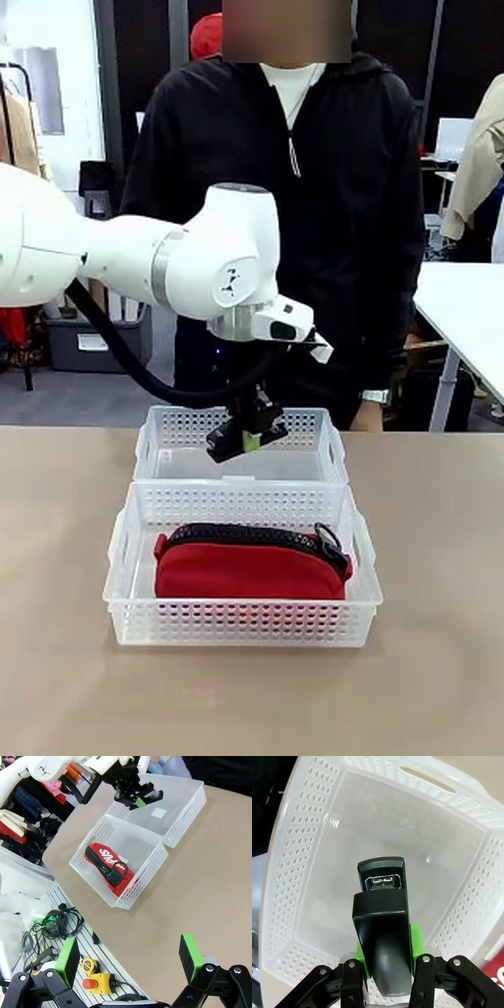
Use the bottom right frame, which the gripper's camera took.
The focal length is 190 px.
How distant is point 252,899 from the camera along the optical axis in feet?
4.677

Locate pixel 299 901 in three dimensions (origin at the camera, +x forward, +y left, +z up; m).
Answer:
(0.241, 0.106, -0.026)

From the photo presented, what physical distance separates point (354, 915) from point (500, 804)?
137 mm

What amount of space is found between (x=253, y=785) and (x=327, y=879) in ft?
0.624

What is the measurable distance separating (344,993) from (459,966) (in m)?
0.062

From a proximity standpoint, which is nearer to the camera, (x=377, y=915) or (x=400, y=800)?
(x=377, y=915)

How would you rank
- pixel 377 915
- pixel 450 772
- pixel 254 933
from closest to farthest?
1. pixel 377 915
2. pixel 450 772
3. pixel 254 933

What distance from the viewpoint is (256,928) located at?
152.0cm

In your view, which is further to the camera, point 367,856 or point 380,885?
point 367,856

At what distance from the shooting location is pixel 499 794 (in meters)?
0.182

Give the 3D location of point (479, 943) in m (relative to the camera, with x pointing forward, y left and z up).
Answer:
(0.161, -0.100, -0.059)

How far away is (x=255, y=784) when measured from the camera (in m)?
0.221

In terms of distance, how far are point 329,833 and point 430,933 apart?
18.4 centimetres

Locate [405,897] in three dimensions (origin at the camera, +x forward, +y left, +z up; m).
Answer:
(0.094, -0.014, -0.008)

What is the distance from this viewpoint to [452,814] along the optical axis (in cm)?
19.5

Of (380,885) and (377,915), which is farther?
(380,885)

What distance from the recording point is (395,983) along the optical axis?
0.119 m

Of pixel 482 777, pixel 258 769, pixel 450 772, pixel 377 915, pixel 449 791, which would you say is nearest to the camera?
pixel 377 915

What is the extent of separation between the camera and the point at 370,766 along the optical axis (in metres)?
0.164

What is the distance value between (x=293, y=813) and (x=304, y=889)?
11.6 centimetres

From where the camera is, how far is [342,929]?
10.19 inches

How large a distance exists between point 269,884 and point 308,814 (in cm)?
8.0

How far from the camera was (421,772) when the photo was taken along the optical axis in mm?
134
